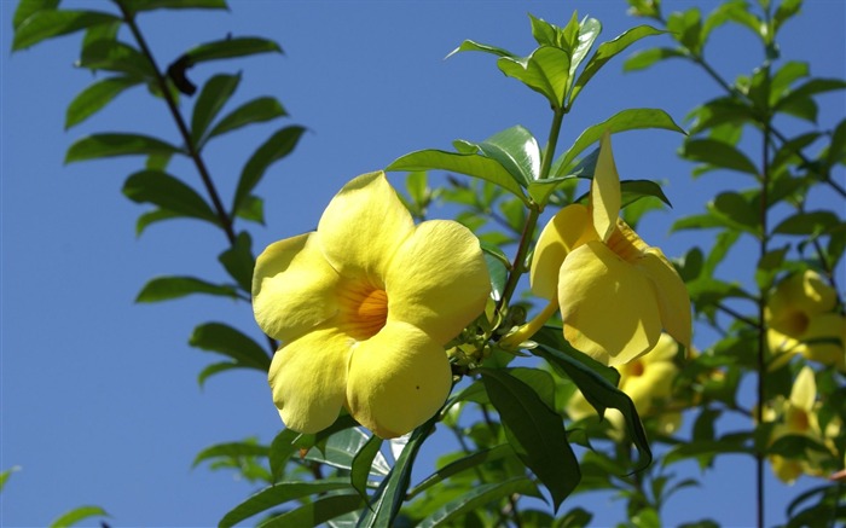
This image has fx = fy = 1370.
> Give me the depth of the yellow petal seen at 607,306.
16.8 inches or so.
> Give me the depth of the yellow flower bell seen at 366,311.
18.3 inches or so.
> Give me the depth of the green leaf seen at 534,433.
18.8 inches or so.
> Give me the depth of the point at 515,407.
19.0 inches or so.
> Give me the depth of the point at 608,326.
16.8 inches or so.
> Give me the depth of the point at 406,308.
16.7 inches or so.
